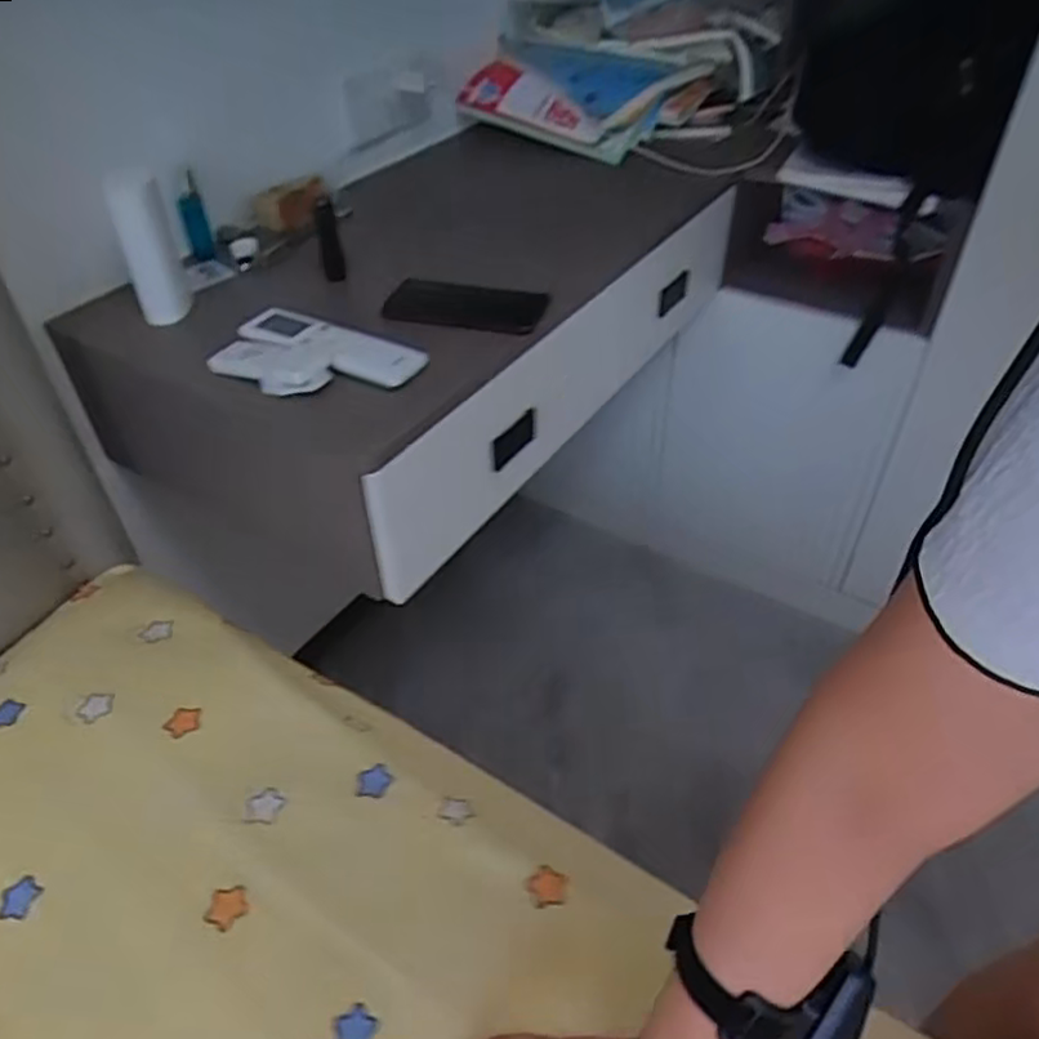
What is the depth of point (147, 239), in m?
0.782
